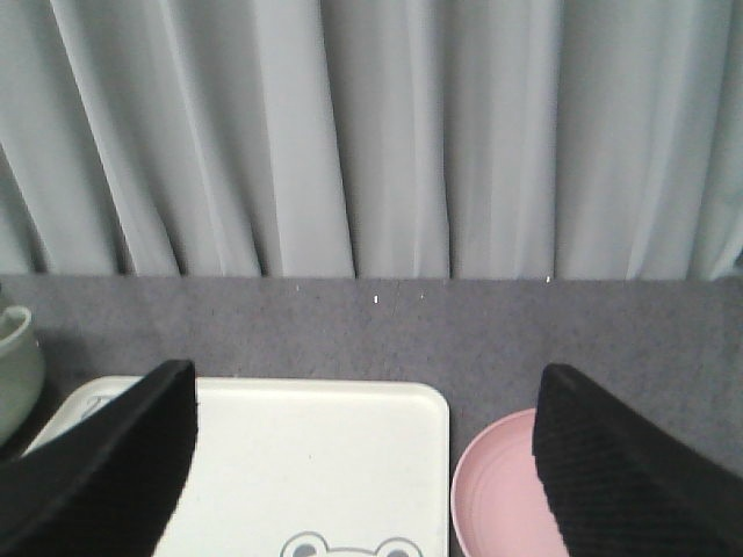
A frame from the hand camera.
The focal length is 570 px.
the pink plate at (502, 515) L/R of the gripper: Right.
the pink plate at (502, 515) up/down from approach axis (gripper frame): Down 0.272 m.
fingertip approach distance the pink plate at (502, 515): 0.244 m.
